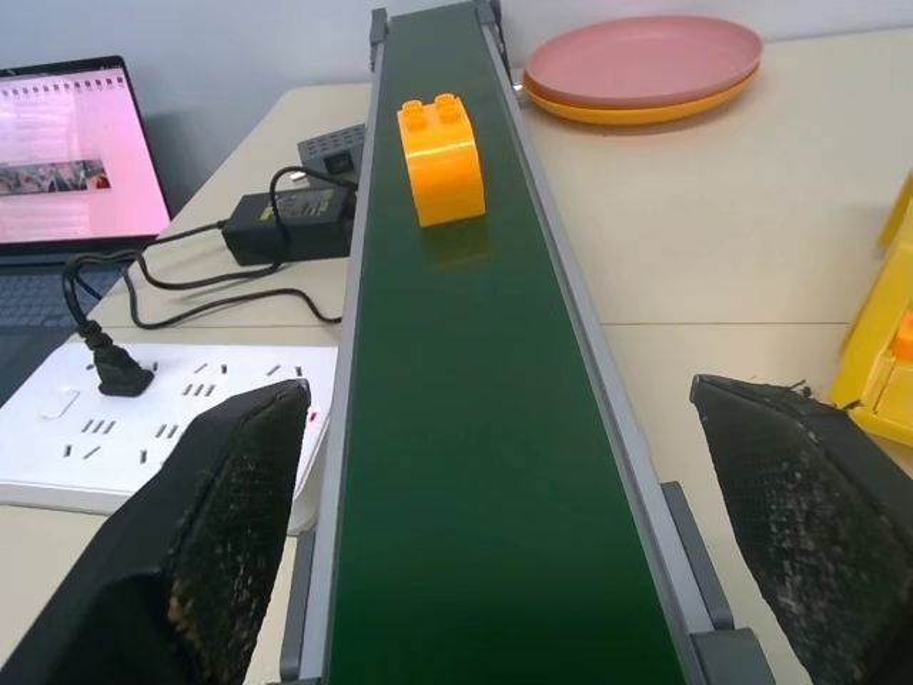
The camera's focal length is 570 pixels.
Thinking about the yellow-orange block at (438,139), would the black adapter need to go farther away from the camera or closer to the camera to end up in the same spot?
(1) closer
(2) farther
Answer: (1) closer
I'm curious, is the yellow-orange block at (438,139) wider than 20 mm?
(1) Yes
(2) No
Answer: (1) Yes
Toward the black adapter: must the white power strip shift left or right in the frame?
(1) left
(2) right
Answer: (2) right
